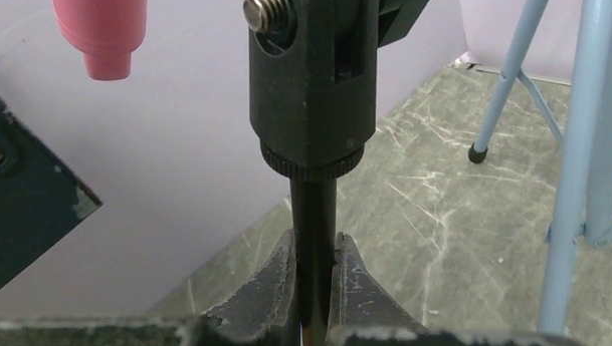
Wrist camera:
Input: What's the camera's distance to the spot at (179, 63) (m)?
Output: 0.438 m
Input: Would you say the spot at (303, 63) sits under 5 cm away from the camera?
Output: no
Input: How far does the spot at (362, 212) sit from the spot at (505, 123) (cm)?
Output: 20.5 cm
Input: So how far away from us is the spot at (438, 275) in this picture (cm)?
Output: 38.6 cm
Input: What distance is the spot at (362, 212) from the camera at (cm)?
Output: 48.6 cm
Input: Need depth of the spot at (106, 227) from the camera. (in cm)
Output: 44.8 cm
